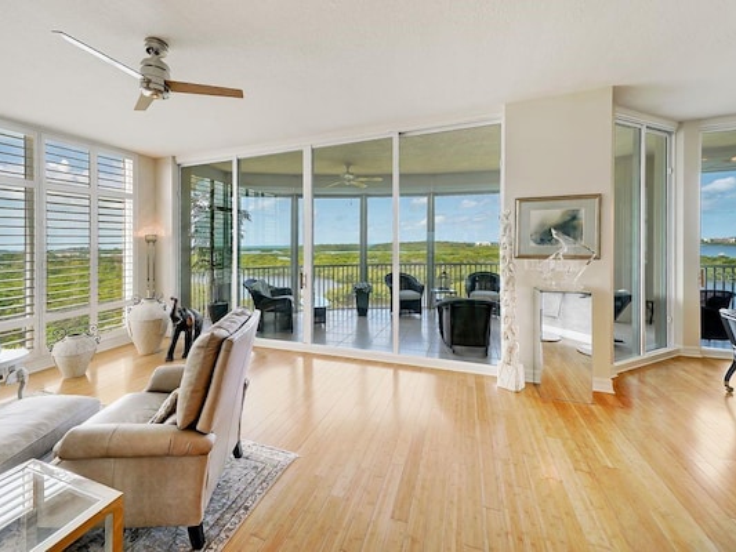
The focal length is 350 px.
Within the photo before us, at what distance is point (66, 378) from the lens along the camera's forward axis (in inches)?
146

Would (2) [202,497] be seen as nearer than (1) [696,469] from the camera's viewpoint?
Yes

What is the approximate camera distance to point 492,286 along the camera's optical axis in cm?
419

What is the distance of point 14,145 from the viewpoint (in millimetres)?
3809

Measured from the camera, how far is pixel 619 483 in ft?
7.25

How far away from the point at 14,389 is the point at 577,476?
5059 millimetres

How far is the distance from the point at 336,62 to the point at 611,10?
185 cm

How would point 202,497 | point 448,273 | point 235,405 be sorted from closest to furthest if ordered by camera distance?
point 202,497 < point 235,405 < point 448,273

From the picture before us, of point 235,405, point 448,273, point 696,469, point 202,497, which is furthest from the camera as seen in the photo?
point 448,273

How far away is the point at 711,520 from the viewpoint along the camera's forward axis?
6.36ft

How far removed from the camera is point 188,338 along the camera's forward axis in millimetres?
4449

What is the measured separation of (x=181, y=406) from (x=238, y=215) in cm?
413

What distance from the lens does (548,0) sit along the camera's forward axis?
7.33 ft

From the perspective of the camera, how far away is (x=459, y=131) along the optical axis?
421 cm

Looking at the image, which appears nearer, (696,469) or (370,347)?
(696,469)

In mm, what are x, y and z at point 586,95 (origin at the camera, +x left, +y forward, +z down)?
(-2071, 3574, -1730)

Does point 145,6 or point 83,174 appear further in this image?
point 83,174

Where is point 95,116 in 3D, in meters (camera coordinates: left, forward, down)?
(3.07, 3.76, -1.79)

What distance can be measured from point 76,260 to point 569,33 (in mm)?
5786

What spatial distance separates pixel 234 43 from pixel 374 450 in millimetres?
3086

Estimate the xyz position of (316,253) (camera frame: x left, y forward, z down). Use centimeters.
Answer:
(73, 488, -32)

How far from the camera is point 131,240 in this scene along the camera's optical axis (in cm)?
524

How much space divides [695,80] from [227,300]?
5.92 meters
